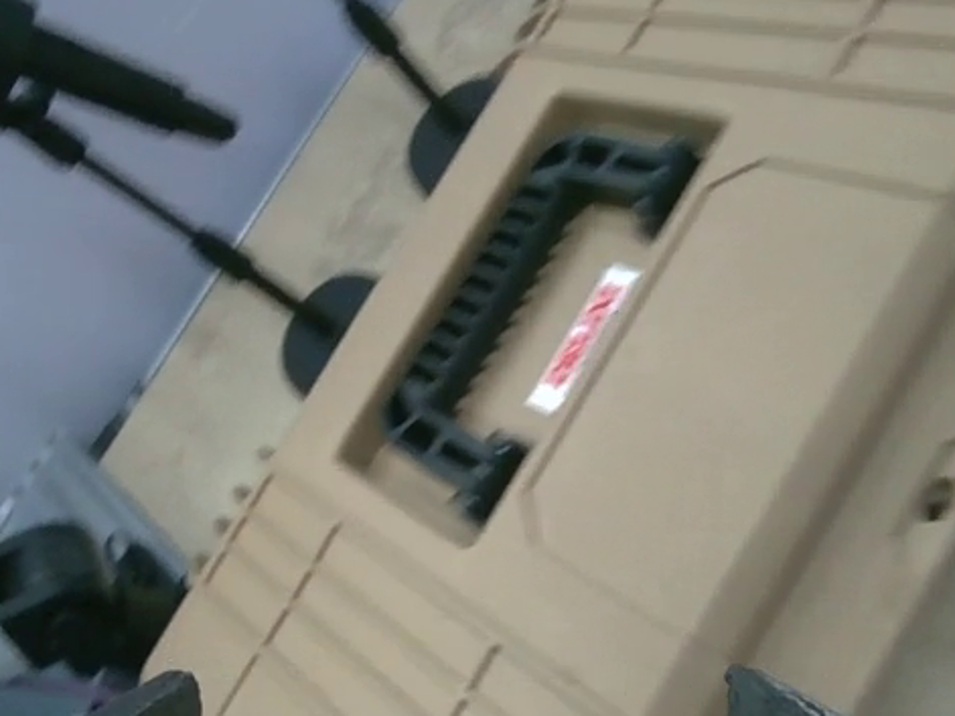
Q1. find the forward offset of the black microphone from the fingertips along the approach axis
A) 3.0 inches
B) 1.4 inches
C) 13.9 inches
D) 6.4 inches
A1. C

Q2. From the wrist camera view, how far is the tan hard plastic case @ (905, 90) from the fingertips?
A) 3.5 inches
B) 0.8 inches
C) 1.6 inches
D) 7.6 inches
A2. D

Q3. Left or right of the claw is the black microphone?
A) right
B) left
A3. B

